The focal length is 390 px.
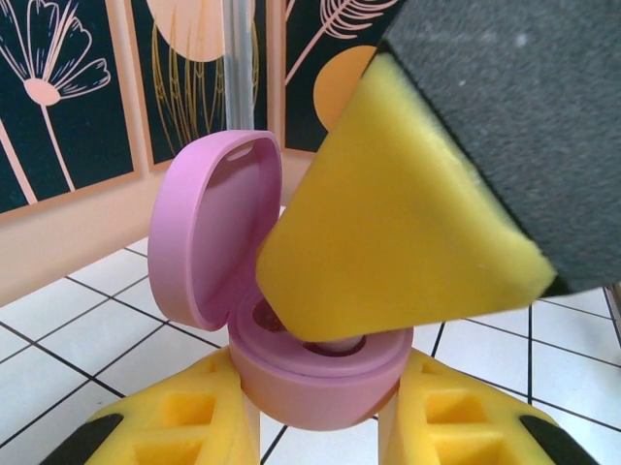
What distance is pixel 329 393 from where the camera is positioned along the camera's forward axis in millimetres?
70

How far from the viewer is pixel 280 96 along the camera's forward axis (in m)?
0.78

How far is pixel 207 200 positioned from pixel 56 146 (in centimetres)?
53.8

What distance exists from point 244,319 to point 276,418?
0.02m

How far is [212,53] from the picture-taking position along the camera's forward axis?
2.409ft

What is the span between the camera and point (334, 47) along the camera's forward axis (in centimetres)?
69.9

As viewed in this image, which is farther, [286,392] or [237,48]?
[237,48]

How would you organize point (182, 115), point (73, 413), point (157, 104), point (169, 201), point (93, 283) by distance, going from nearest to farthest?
point (169, 201)
point (73, 413)
point (93, 283)
point (157, 104)
point (182, 115)

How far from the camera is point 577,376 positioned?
0.41 metres

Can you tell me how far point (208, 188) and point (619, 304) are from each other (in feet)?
2.16

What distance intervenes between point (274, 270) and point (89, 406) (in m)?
0.39

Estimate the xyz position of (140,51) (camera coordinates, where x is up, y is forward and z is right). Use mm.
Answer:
(284, 590, -261)

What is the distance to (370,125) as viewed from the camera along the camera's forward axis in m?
0.04

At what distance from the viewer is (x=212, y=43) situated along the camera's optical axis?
0.73m

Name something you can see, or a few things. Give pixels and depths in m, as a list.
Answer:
- pale purple charging case (320, 373): 0.068 m

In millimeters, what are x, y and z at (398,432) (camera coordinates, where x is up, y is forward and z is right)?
(-32, 62, 15)

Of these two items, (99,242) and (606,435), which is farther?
(99,242)

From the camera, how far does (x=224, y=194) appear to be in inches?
3.76
